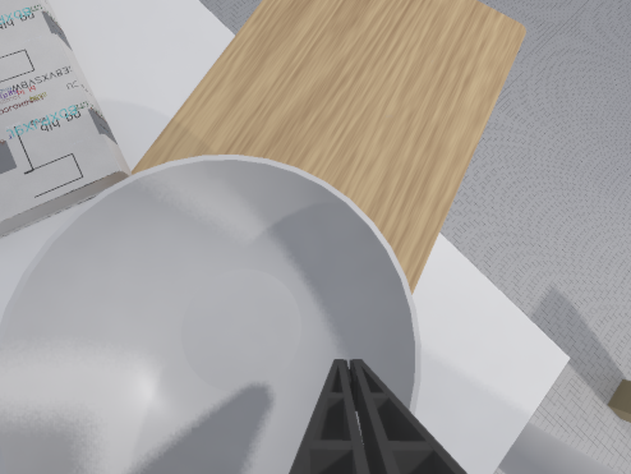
Q: From where this photo was taken, how far away is the bowl located at <194, 326>? Report lengths in centimeters.
A: 17.3 cm.
Q: what depth is pixel <589, 380> at
Report lengths in centimeters.
A: 103.1 cm.
Q: Less than 78 cm between the lens and pixel <592, 77>? (Y/N)
A: N.
Q: Which sits closer to the camera, pixel <253, 460> or pixel <357, 21>, in this frame?
A: Pixel <253, 460>.
Q: Please tell me the depth of pixel <282, 47> as seen from the camera. Report lengths in centimeters.
A: 22.4 cm.
Q: I want to know how far pixel <127, 187> is from the camera. Report lengths in centimeters.
A: 13.2 cm.
Q: camera to pixel <616, 385> distance pls
Report lengths in centimeters.
A: 103.8 cm.
